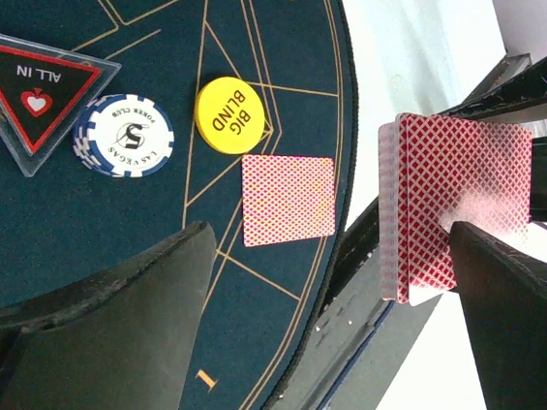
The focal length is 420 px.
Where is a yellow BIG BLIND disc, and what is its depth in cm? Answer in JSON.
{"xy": [230, 115], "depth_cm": 27.1}
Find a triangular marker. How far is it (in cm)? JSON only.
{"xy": [34, 81], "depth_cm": 19.2}
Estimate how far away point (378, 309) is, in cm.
38.6
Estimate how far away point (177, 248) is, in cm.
11.5
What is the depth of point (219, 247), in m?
0.27
